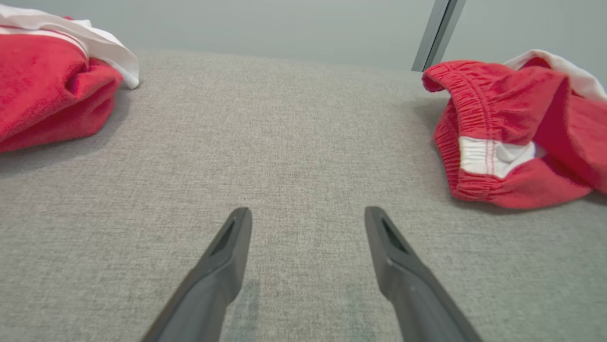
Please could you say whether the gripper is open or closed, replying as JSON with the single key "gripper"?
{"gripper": "open"}

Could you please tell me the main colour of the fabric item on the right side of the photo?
The fabric item on the right is mainly red.

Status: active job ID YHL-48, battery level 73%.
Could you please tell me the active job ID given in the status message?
The active job ID is YHL-48.

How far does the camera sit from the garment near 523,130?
Roughly 0.157 m.

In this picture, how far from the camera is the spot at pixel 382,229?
Somewhere near 0.089 m.

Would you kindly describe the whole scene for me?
Two bunched-up pieces of fabric lie on a textured surface, one on the left and one on the right. A pair of gripper fingers reaches in from the bottom of the view, and a plain, pale wall or panel is behind the surface.

